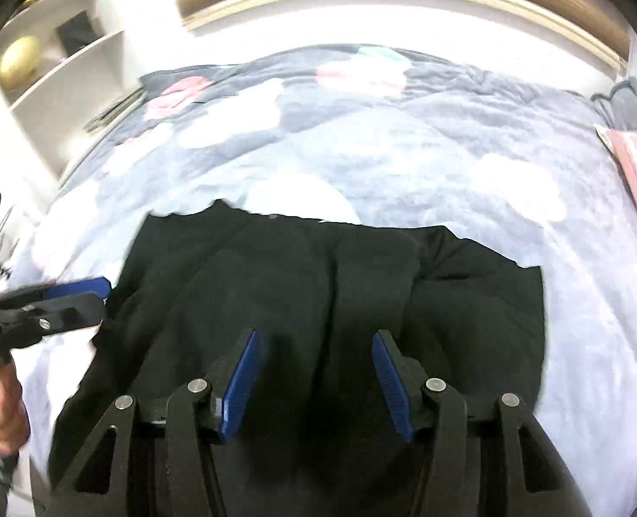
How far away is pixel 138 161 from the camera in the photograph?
46.5cm

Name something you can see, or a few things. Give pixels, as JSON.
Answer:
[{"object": "yellow ball", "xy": [17, 59]}, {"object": "quilt stand white shelves", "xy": [60, 68]}]

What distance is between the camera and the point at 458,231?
0.253 m

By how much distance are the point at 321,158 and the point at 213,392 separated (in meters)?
0.331

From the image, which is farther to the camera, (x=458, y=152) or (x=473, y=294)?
(x=458, y=152)

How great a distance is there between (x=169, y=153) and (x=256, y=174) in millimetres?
246

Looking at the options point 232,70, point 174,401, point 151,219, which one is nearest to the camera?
point 174,401

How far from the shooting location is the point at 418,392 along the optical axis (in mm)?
71

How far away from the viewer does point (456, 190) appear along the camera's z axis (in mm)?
284

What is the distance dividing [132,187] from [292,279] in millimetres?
442

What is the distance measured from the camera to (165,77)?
0.672 metres

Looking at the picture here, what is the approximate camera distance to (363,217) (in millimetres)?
283

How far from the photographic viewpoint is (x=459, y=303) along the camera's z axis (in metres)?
0.174

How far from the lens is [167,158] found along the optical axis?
42.9 centimetres

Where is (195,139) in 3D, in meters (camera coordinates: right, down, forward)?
(-0.237, -0.233, 0.438)

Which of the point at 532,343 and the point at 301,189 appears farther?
the point at 301,189

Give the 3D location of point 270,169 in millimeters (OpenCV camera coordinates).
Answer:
(-67, -124, 350)

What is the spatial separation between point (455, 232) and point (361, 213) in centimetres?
10.5
